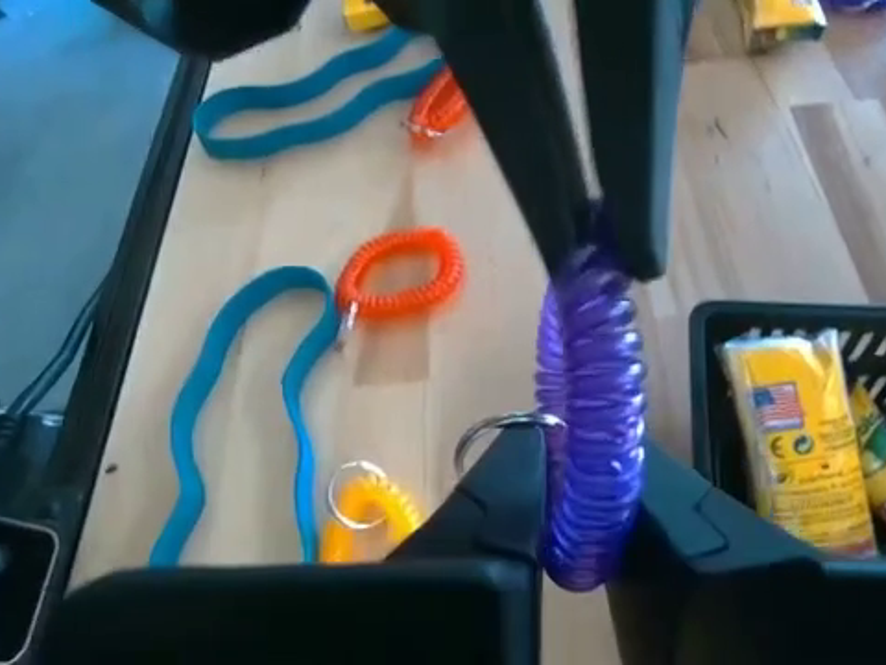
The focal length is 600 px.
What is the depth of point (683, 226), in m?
0.27
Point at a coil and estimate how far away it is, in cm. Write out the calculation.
Pixel: (582, 527)
Edge pixels: (582, 250), (600, 584)
Size in pixels = √((600 − 582)² + (584 − 250)²) = 334 px
True size ≈ 4.2 cm
Depth = focal length × true size ÷ size in pixels = 600 × 4.2 ÷ 334 = 7.5 cm
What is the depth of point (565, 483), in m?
0.07
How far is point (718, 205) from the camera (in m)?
0.27
